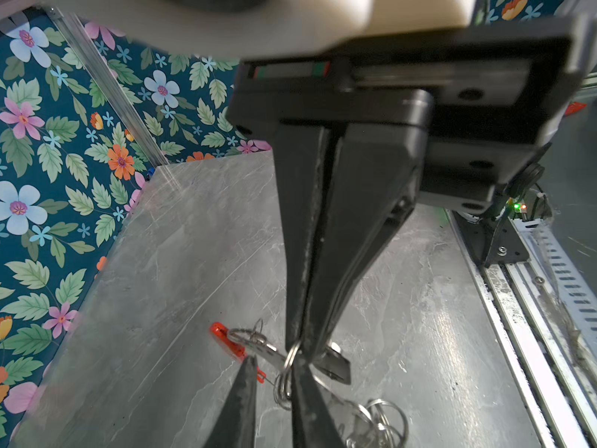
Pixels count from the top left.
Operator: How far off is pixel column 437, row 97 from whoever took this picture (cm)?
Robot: 7.6 cm.
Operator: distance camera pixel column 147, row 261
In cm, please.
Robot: 51.4 cm.
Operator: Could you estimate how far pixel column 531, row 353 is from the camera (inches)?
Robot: 13.5 in.
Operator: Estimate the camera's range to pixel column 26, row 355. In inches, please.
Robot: 15.4 in.
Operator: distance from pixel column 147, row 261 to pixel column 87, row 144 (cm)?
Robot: 30.0 cm.
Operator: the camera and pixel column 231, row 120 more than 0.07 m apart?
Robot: Yes.
